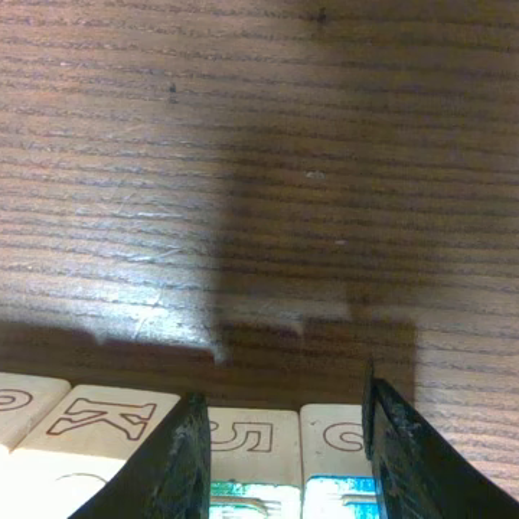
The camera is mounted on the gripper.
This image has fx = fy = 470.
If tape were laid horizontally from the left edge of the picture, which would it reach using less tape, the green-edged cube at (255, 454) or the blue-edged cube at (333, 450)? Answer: The green-edged cube.
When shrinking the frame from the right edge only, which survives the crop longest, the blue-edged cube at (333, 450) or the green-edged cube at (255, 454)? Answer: The green-edged cube.
